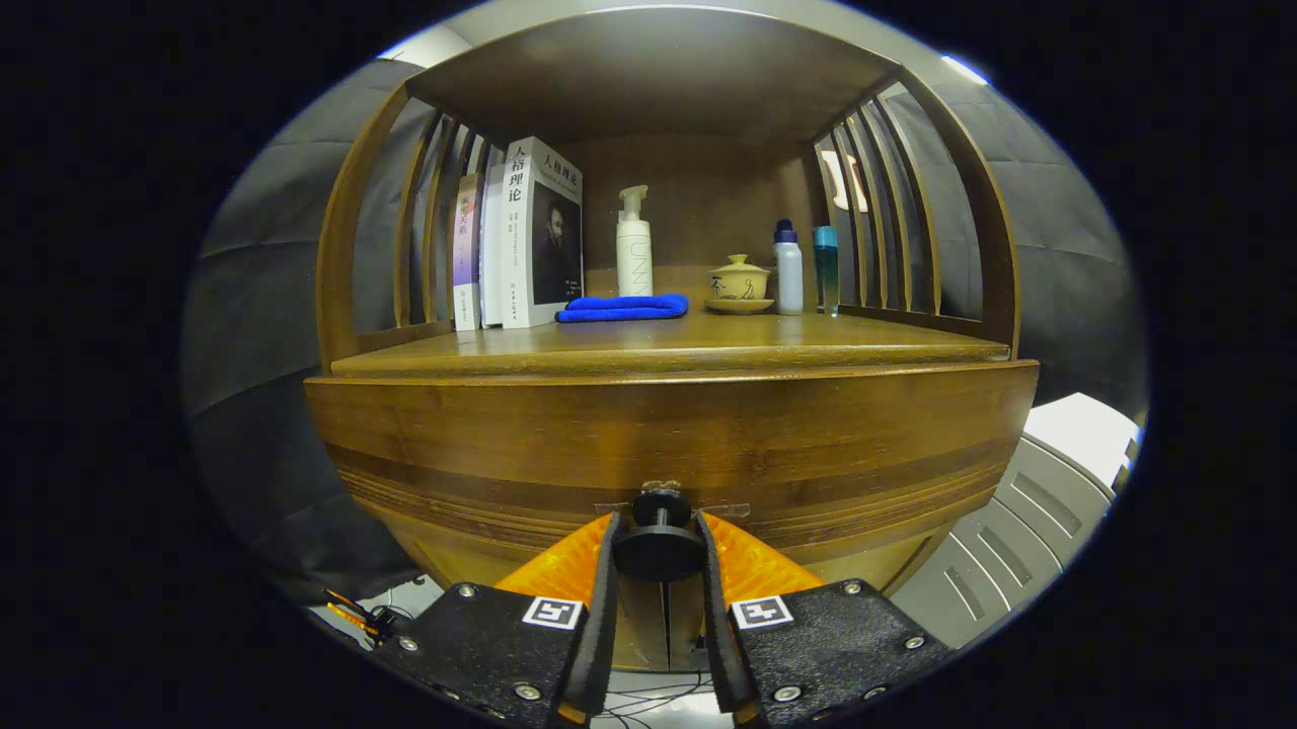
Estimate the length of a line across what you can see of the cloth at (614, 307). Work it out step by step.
Physical span ≈ 13.5 cm
Edge pixels: (564, 310), (687, 305)
Span in the image = √((687 - 564)² + (310 - 305)²) = 123 px
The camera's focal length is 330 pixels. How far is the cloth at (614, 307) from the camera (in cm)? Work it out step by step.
Distance from the camera = focal length · physical span / span in the image = 330 · 13.5 / 123 = 36.2 cm
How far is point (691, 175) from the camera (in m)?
0.43
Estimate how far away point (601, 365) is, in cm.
15.5
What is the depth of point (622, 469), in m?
0.15
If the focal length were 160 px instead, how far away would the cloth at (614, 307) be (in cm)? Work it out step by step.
Distance from the camera = focal length · physical span / span in the image = 160 · 13.5 / 123 = 17.6 cm
